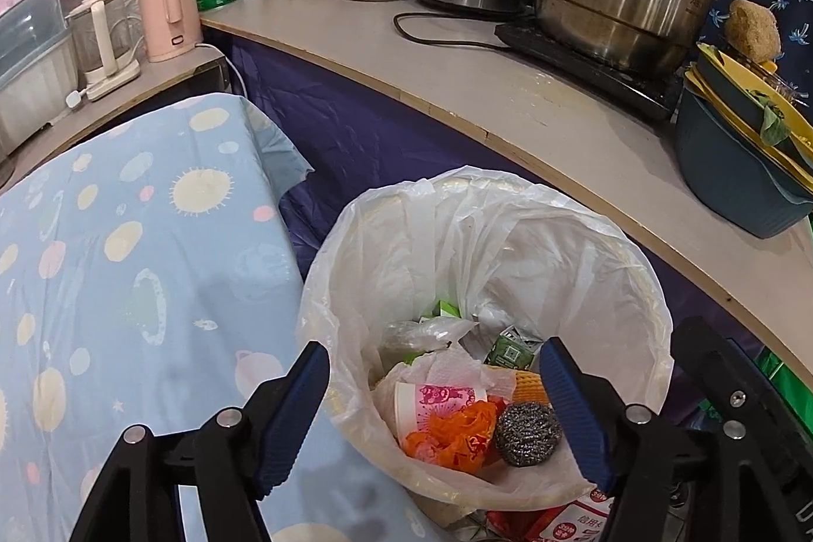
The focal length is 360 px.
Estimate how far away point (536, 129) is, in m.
0.344
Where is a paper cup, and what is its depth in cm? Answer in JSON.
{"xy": [431, 403], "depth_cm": 29.5}
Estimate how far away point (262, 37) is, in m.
0.480
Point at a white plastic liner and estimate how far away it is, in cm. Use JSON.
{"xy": [408, 242], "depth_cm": 30.4}
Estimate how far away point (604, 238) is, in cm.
26.9
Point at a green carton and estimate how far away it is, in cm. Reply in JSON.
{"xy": [510, 347], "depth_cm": 34.8}
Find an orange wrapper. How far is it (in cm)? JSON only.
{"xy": [452, 433], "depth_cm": 25.8}
